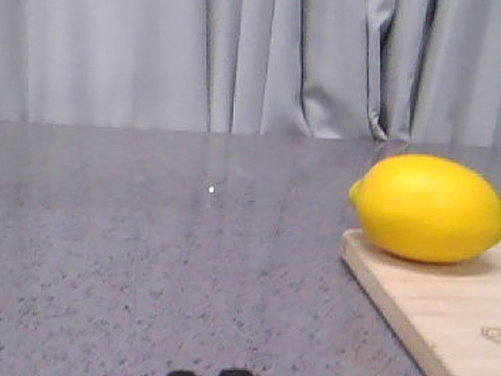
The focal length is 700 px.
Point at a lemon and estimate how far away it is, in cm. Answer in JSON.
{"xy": [427, 207], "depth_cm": 39.6}
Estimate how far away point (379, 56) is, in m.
0.75
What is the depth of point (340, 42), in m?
0.75
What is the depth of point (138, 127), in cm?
77.3
